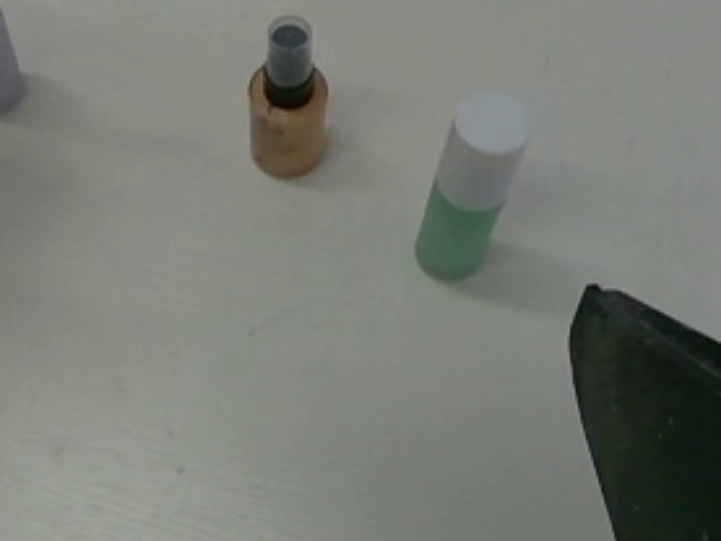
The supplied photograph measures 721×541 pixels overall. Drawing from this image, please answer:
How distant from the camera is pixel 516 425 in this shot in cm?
46.1

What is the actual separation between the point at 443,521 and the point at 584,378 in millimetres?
307

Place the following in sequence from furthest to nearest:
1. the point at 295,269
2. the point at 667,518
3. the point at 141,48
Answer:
the point at 141,48 > the point at 295,269 > the point at 667,518

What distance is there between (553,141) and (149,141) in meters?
0.202

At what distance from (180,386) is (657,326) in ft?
1.150

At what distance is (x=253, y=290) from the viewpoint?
1.561ft

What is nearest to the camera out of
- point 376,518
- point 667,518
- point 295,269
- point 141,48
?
point 667,518

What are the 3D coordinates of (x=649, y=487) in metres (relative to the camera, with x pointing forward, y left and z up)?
(0.124, -0.033, -0.025)

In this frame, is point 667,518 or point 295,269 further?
point 295,269

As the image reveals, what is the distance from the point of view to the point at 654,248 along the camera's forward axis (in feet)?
1.649

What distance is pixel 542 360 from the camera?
474 mm

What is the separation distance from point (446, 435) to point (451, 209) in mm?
100

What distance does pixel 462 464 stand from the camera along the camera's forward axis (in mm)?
452

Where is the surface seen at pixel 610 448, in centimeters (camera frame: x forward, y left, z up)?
(13.7, -3.2, -2.2)

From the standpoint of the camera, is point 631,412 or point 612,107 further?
point 612,107

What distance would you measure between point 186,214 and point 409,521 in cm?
17.2

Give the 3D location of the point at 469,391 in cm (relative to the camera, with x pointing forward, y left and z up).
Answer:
(46.5, -4.7, -5.2)

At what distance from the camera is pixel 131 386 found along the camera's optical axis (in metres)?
0.452

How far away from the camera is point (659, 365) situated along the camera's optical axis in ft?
0.393

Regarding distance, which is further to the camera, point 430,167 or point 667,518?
point 430,167

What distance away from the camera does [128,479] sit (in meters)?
0.435

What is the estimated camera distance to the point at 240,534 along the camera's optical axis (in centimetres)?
43.1

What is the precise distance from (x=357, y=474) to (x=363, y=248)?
0.105 meters
